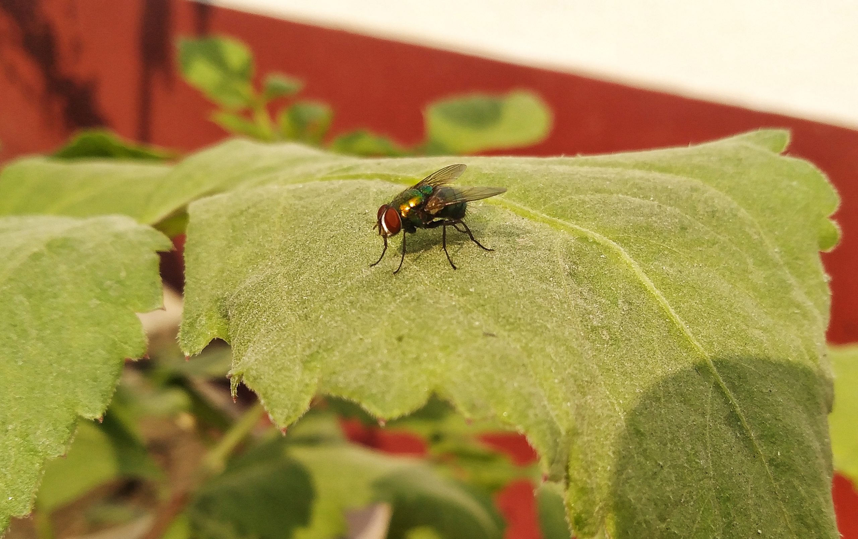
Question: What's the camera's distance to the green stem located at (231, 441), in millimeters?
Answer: Roughly 104 mm from the viewpoint.

